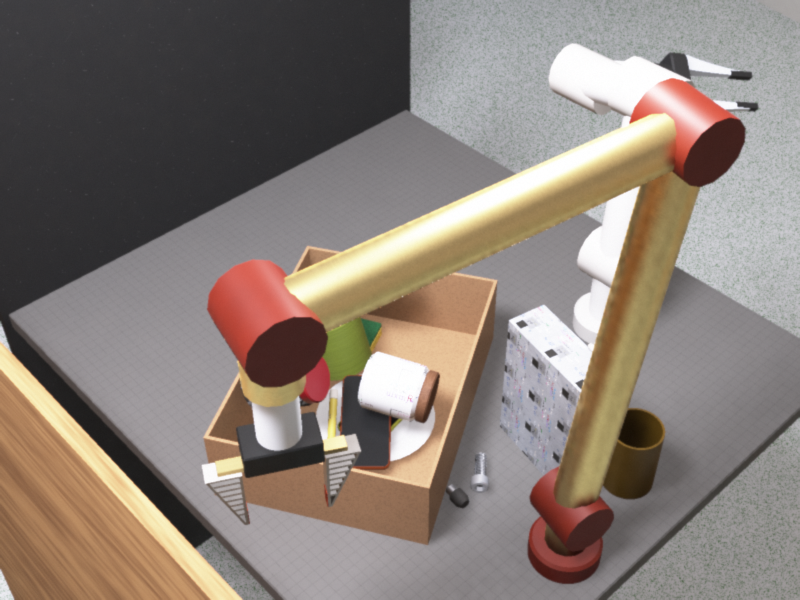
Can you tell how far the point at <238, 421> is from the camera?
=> 1.49 m
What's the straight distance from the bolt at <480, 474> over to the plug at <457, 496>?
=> 0.05 m
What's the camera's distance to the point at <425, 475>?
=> 1.49 m
